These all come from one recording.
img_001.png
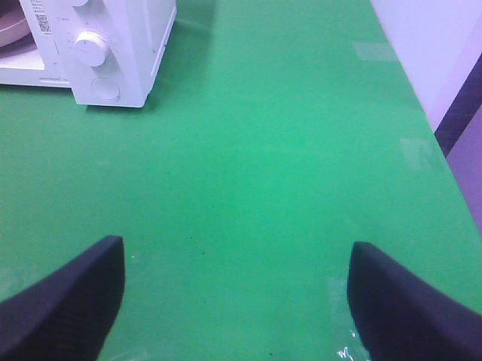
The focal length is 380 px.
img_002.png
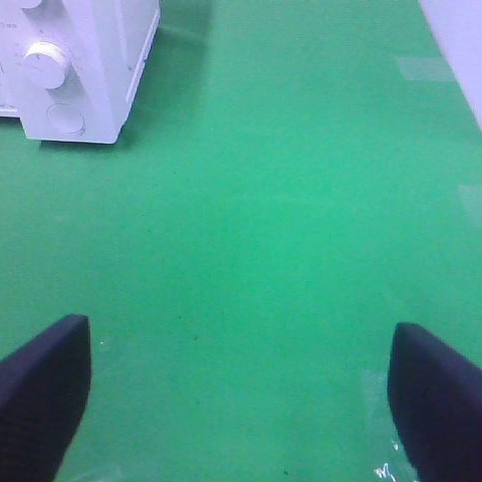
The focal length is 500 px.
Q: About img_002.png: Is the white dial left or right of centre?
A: Left
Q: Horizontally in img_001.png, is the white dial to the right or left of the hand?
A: Left
